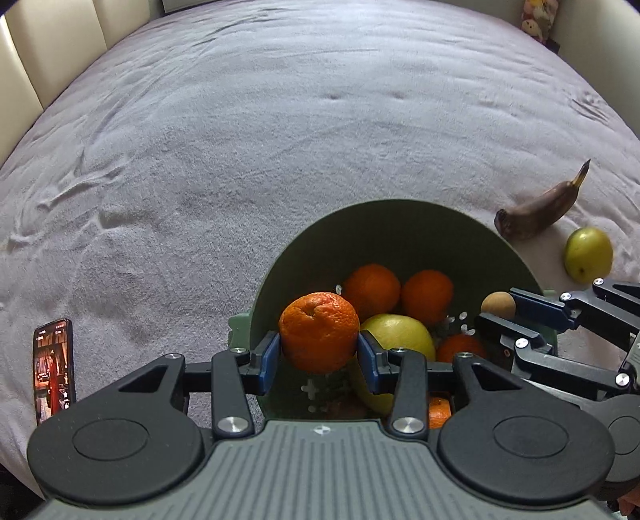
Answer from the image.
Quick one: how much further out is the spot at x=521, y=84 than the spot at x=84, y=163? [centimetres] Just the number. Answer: 11.3
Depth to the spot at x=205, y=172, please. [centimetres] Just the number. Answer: 32.3
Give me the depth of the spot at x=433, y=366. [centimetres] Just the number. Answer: 9.7
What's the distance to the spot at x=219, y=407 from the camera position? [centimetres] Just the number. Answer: 6.8
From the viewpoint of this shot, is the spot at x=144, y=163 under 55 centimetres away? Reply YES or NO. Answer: YES.
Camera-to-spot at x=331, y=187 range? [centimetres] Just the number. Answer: 30.7
